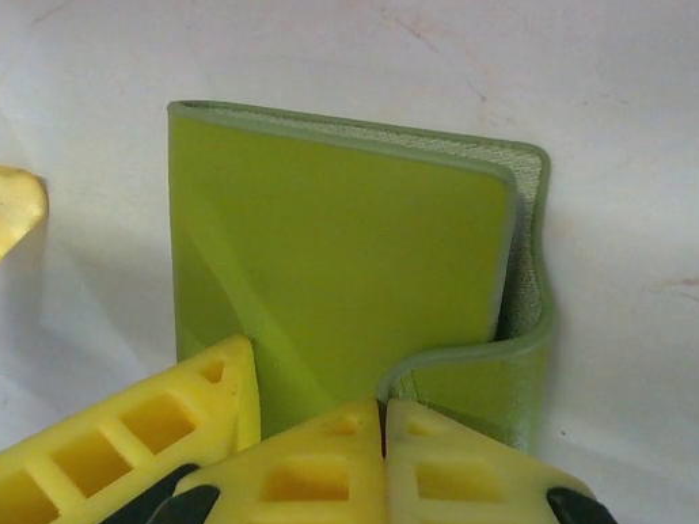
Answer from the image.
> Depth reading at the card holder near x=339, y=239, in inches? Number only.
3.8
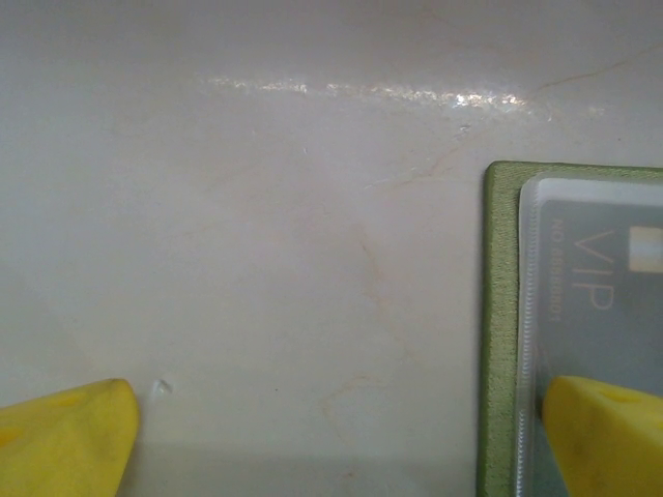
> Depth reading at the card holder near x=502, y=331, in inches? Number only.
4.0
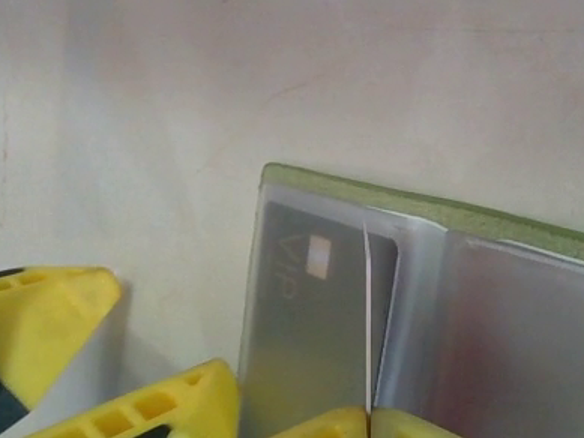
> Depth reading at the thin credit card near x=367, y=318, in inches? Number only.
5.8
